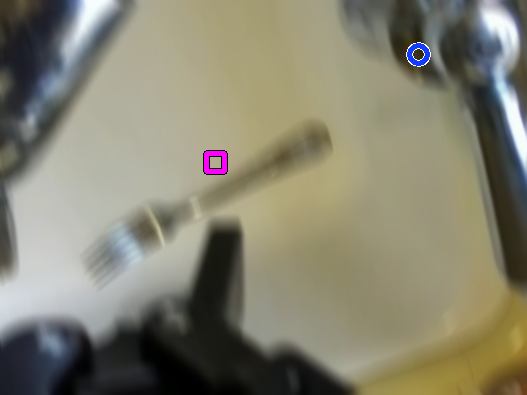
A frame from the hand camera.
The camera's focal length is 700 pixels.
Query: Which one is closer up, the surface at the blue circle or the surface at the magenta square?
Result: the surface at the blue circle
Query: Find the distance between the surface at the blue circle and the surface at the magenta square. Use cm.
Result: 39.2 cm
